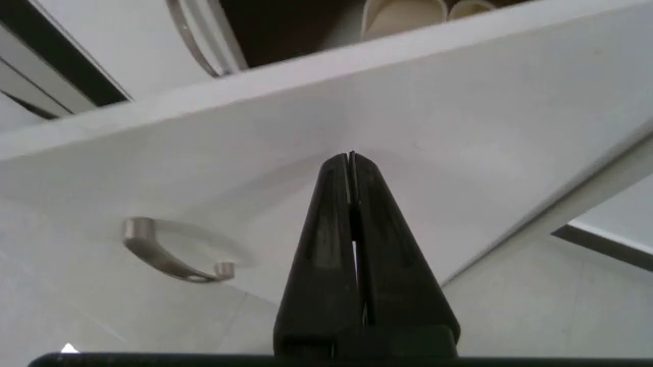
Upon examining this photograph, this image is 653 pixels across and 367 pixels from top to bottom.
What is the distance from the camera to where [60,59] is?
1.991 feet

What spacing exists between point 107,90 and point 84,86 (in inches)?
1.64

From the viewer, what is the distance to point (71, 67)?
632mm

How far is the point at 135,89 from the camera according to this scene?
0.517m

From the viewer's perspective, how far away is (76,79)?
2.180ft

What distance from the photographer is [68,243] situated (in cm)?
108.6

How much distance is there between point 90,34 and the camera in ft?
1.383

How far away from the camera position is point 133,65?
45.6cm

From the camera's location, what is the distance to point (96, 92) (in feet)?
2.293

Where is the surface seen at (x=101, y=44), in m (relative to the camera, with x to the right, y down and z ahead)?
(-0.295, -0.183, 0.435)

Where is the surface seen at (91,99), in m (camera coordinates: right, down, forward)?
(-0.503, -0.179, 0.710)

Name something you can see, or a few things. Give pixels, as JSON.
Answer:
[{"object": "metal handle", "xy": [173, 260]}]
